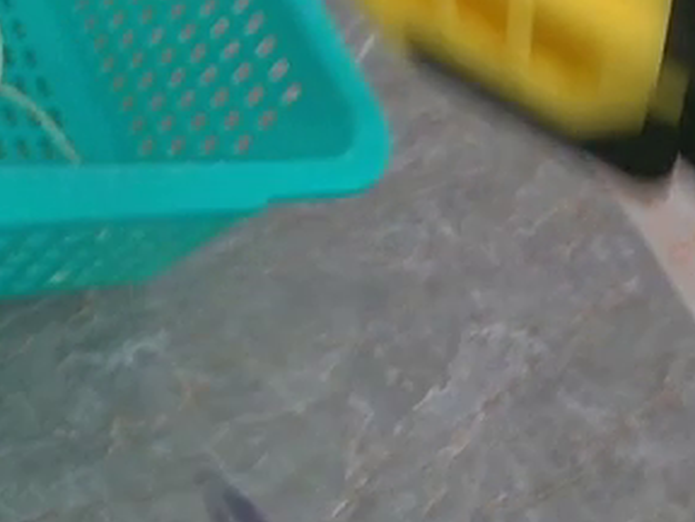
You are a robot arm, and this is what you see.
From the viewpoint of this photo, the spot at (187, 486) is 32.3cm away.
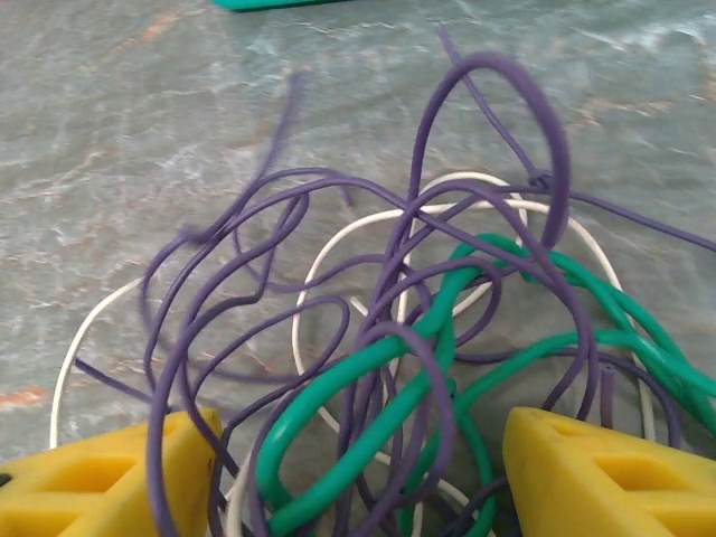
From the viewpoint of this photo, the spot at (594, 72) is 13.0cm away.
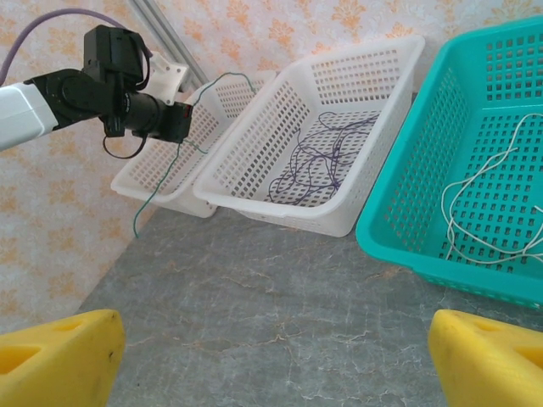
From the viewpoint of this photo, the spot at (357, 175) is 35.8cm away.
